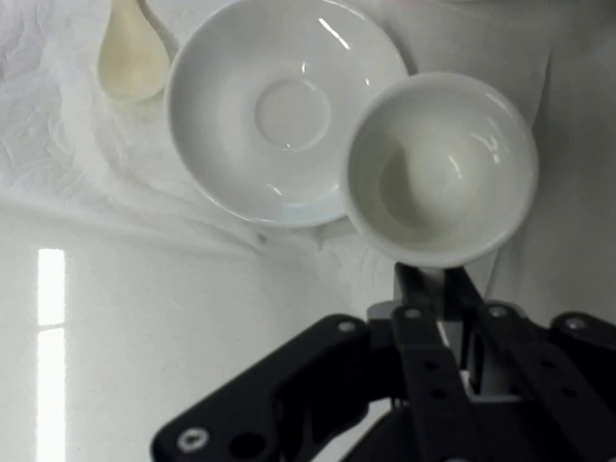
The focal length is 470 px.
Operator: Which would the camera see as farther away: the white tea cup at column 439, row 169 or the napkin at column 29, row 129?
Options: the white tea cup | the napkin
Robot: the napkin
Operator: How wide is the white tea cup at column 439, row 169 where the fingers would close on it?
Options: 0.397 m | 0.216 m | 0.118 m | 0.064 m
Robot: 0.064 m
Operator: What depth does the camera see the white saucer at column 292, row 115 at?
Options: 0.420 m | 0.236 m | 0.133 m
Robot: 0.236 m
